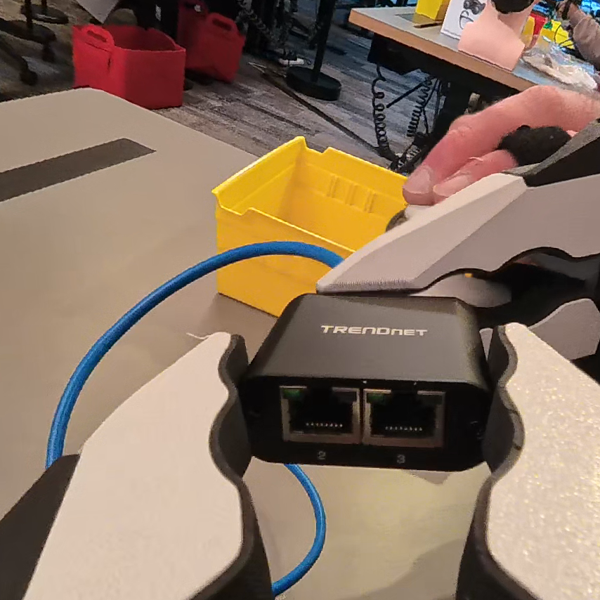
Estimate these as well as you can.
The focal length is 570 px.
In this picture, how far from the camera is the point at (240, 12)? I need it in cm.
382.4cm

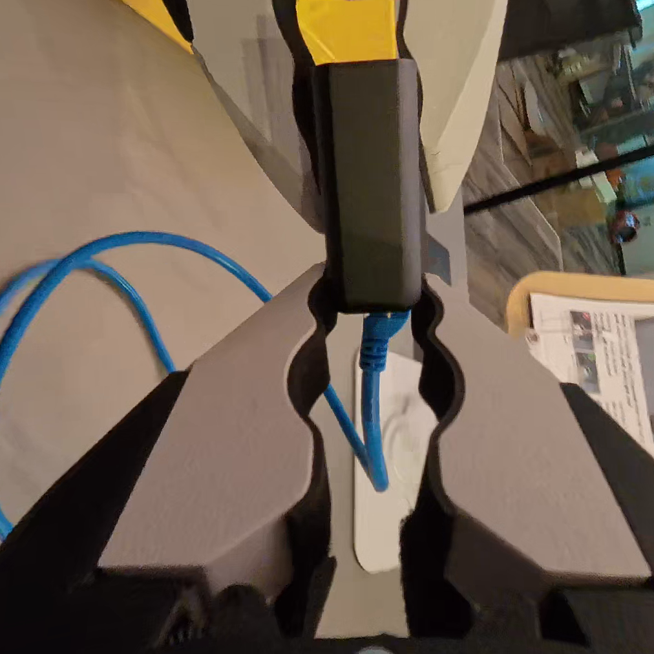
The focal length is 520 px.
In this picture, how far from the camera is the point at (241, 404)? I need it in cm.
8.9cm

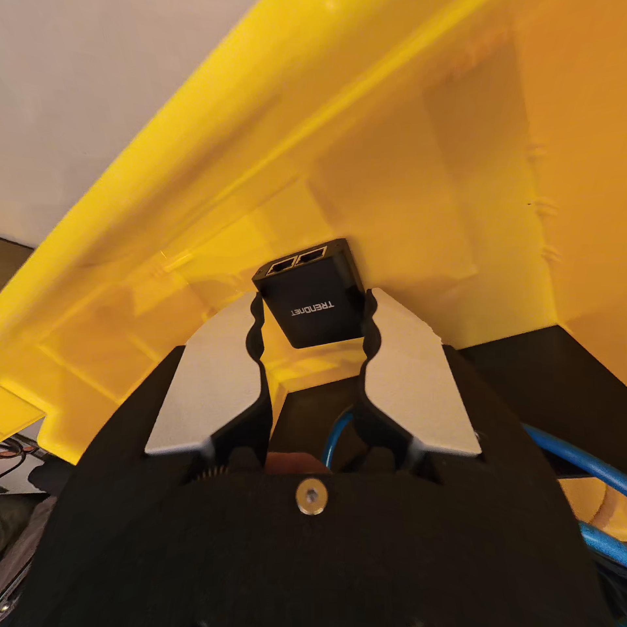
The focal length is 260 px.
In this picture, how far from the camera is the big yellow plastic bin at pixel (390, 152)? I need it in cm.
11.0cm

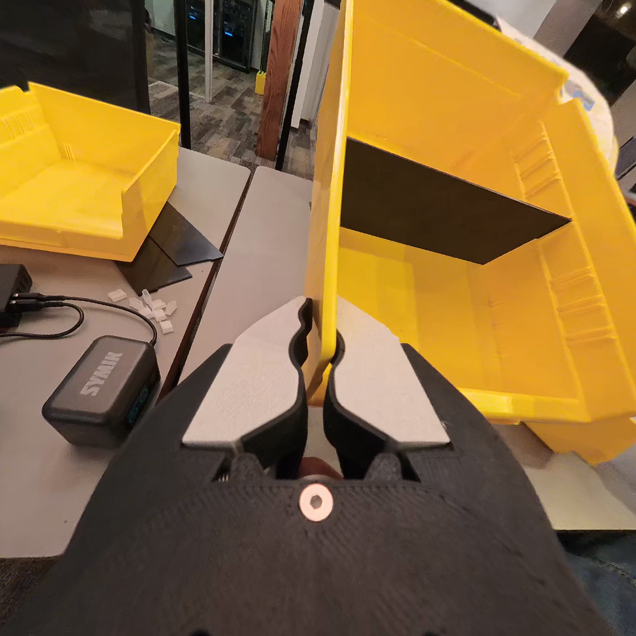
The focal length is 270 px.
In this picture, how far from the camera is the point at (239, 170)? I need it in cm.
66.3cm

